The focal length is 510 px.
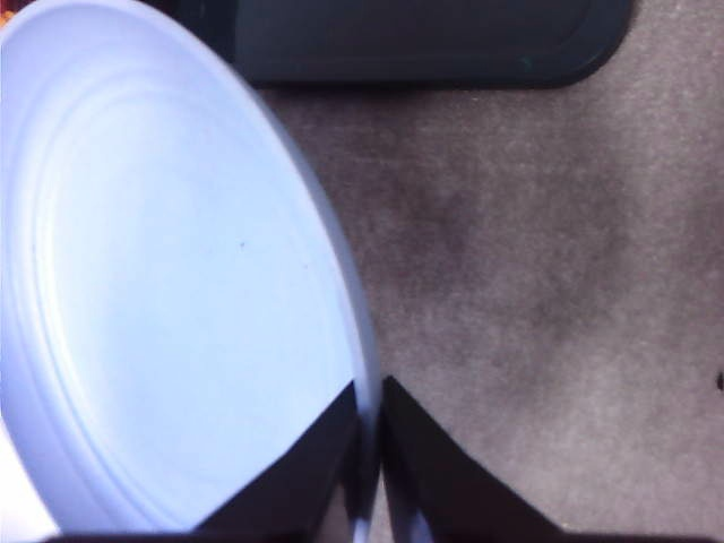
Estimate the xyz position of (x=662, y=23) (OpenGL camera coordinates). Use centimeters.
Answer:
(9.7, 8.2, -17.1)

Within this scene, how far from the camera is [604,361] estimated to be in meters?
0.17

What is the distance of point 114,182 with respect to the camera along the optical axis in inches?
6.78

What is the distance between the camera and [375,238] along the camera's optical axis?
0.22 m

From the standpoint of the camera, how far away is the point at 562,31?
18.2cm

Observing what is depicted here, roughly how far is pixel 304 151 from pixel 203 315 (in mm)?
111

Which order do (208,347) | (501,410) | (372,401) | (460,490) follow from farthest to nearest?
1. (501,410)
2. (208,347)
3. (372,401)
4. (460,490)

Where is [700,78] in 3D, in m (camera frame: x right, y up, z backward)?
(0.105, 0.061, -0.164)

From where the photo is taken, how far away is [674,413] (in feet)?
0.54

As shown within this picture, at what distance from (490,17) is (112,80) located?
13.6 cm

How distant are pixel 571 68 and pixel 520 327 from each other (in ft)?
0.30

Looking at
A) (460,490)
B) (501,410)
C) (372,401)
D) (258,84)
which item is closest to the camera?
(460,490)

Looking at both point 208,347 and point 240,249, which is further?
point 208,347

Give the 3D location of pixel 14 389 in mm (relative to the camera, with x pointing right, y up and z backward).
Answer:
(-144, -48, -206)

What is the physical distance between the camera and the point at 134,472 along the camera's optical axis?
0.20m

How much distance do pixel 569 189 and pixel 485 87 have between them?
0.05m

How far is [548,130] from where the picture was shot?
0.616ft

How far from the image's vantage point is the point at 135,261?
17.9cm

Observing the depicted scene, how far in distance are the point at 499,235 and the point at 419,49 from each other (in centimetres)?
8.5

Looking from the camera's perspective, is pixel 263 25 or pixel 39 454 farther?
pixel 263 25

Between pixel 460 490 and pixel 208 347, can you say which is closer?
pixel 460 490

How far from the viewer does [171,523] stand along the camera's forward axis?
0.604ft

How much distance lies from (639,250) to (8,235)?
23.4cm
